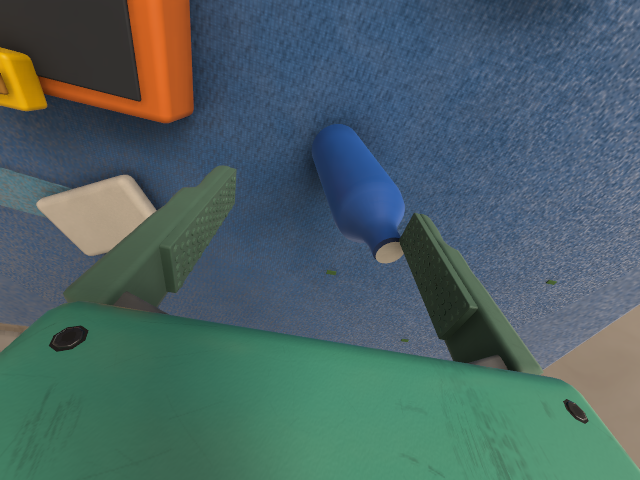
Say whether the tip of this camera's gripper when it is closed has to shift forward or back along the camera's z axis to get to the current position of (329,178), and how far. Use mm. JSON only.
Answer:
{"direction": "forward", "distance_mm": 62}

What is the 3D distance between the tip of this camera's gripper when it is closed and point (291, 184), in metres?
0.179

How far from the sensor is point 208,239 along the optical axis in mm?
110

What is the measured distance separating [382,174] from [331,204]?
0.045m

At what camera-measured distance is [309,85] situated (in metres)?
0.251

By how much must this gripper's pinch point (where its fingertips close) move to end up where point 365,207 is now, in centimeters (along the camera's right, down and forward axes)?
(2.9, -0.4, 2.5)

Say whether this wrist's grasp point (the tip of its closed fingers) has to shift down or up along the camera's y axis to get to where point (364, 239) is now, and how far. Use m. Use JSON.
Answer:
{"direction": "down", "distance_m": 0.019}

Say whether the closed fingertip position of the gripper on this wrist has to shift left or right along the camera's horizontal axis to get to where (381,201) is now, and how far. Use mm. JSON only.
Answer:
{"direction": "right", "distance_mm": 40}

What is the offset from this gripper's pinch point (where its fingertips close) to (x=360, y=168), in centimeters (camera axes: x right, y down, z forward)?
(2.8, -3.6, 4.3)

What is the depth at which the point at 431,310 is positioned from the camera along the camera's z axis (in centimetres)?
10.9

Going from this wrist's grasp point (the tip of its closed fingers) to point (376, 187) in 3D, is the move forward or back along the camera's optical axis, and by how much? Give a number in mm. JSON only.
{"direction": "forward", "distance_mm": 26}

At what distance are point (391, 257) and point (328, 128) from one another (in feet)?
0.541

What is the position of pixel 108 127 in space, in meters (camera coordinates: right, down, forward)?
(-0.234, -0.125, 0.272)

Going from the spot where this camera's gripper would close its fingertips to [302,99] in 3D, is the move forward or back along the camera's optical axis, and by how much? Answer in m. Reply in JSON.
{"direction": "forward", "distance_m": 0.113}

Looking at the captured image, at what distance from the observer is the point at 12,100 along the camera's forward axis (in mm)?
185

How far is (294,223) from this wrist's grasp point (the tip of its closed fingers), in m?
0.203

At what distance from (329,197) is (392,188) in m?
0.051

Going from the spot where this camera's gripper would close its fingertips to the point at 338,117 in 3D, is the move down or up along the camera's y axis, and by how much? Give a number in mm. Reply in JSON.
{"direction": "up", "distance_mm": 115}

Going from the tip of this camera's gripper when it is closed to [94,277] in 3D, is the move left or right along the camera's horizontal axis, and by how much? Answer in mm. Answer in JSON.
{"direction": "left", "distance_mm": 58}

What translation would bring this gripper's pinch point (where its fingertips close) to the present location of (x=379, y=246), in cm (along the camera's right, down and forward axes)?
(3.6, 2.3, 1.4)
